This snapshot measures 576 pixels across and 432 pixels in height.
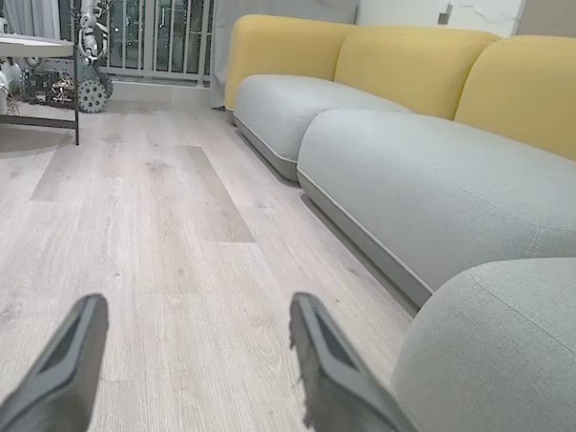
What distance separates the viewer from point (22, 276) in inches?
41.07

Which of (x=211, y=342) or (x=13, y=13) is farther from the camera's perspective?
(x=13, y=13)

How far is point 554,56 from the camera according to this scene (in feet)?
5.26

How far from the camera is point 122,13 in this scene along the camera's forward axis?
354.2 centimetres

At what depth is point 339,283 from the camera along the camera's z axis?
4.179 feet

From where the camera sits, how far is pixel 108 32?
3062 millimetres

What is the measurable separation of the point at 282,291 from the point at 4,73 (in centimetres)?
272.2

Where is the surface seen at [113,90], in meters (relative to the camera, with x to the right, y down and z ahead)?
(-1.357, -0.988, 3.522)

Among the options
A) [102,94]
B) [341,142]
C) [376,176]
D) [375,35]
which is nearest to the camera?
[376,176]

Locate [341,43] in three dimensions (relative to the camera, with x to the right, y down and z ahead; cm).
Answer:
(30.9, -103.6, 295.8)

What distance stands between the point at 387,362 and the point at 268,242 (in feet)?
1.91

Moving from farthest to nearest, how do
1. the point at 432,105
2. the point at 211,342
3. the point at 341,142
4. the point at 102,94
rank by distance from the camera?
the point at 102,94 → the point at 432,105 → the point at 341,142 → the point at 211,342

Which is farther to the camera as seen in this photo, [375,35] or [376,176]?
[375,35]

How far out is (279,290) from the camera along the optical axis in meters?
1.19

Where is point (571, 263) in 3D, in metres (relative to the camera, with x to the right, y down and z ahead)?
(0.384, 0.067, 0.693)

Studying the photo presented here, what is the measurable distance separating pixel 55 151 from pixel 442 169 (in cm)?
167.4

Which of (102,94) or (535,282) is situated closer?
(535,282)

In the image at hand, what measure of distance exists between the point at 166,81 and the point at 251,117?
63.06 inches

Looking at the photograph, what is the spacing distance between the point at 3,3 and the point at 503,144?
9.805 ft

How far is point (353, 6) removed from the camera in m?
3.54

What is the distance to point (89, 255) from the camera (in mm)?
1196

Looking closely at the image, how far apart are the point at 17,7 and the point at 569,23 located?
3.20 m

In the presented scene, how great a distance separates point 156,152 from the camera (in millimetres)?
2252
